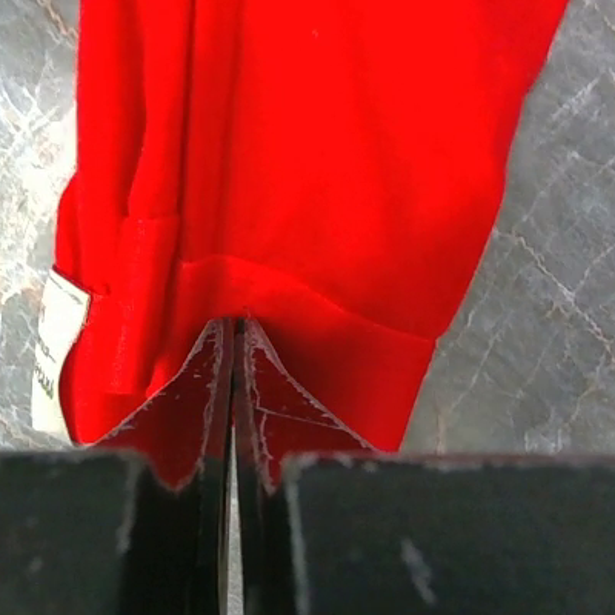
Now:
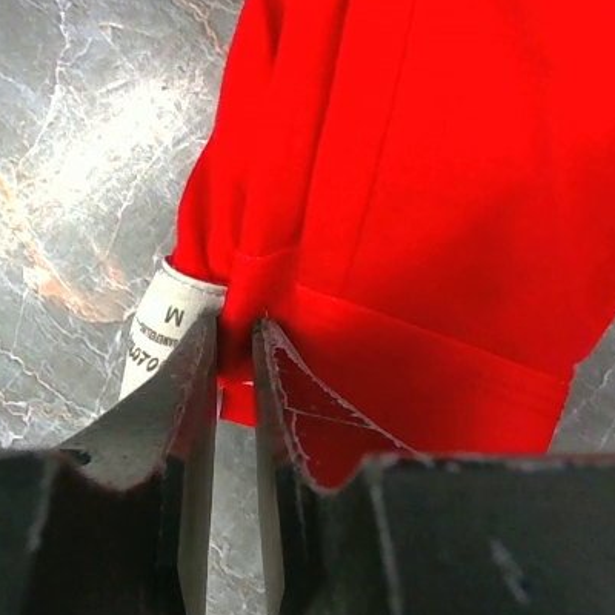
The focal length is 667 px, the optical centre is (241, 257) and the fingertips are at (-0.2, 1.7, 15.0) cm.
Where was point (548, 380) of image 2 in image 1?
[416, 340]
